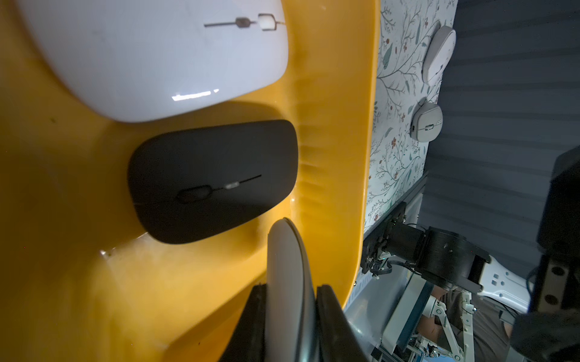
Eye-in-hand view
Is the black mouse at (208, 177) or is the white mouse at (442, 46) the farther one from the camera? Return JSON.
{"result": "white mouse"}
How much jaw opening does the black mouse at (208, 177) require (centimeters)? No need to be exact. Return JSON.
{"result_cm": 5}
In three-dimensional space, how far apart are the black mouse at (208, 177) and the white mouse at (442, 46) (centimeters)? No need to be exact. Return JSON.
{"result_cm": 44}
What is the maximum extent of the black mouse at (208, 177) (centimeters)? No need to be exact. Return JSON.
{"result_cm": 10}
